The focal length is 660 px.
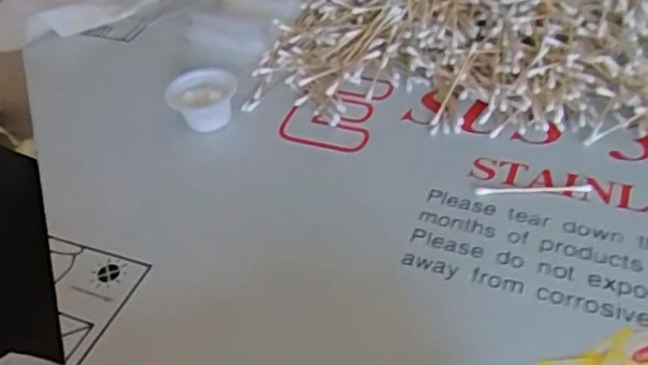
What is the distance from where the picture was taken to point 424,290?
389 mm

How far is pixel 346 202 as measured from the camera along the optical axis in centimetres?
47.7

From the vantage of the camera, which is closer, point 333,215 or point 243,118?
point 333,215

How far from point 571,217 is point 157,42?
384 mm

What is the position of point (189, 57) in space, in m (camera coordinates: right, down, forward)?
(-0.117, -0.109, 0.569)

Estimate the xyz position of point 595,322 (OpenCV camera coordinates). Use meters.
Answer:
(0.148, 0.076, 0.358)

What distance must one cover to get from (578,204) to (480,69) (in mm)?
137

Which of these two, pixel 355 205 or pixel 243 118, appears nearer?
pixel 355 205

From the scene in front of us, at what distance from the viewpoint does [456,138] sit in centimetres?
47.1

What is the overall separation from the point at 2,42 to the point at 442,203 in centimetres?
44.3

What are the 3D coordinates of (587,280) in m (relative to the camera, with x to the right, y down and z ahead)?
(0.151, 0.056, 0.375)

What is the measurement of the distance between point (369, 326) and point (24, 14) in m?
0.45

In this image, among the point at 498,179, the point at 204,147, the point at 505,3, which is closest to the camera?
the point at 498,179

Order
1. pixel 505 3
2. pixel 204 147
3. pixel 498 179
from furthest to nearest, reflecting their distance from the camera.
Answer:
pixel 204 147 > pixel 505 3 > pixel 498 179

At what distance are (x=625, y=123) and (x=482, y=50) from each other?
11.1cm

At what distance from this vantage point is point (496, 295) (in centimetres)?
37.8

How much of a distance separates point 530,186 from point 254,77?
24.0 cm

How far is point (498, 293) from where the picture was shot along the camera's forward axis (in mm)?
378

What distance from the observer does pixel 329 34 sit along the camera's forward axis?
0.56 meters

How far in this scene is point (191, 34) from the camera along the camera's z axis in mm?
569

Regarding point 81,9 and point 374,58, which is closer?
point 374,58

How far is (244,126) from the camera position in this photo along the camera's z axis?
0.53 m

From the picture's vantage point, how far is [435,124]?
0.48 metres
